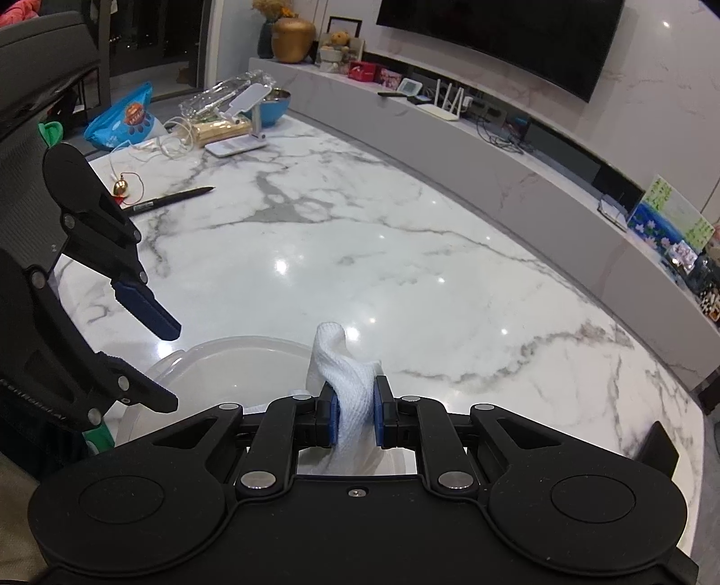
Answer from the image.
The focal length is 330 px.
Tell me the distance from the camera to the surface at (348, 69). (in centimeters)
166.7
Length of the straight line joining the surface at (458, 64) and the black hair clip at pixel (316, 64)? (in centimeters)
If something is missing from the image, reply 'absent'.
absent
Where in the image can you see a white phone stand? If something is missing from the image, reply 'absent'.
(249, 101)
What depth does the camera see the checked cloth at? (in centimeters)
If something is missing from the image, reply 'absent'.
absent
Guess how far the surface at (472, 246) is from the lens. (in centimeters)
46.6
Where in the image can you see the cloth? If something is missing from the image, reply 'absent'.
(333, 355)
